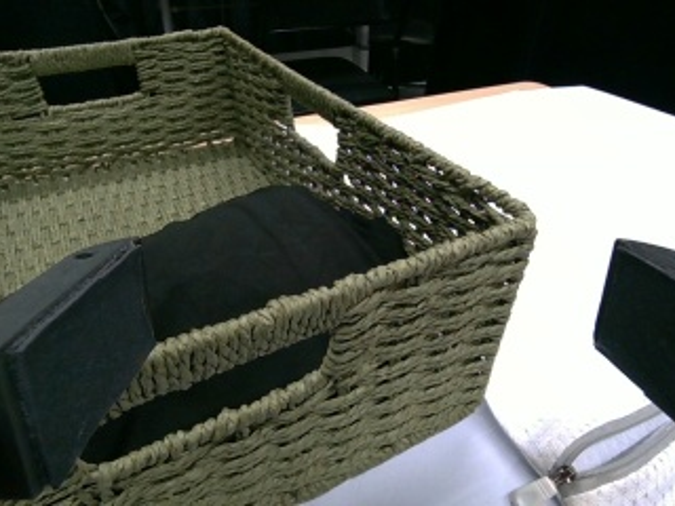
Q1. Farther one, the spot at (498, 363) or the black garment located at (256, 254)?
A1. spot at (498, 363)

Q2. Please tell me the depth of the spot at (233, 422) as seen from the camera. [inches] Leave out the unit.
A2. 6.1

Q3. Depth to the spot at (165, 460), please. [inches] Leave out the unit.
A3. 6.0

Q4. What's the distance to the spot at (150, 165) from the camera position (inches)? Leave out the unit.
A4. 17.3

Q5. Does the spot at (408, 241) or the spot at (306, 393) sit farther from the camera?
A5. spot at (408, 241)

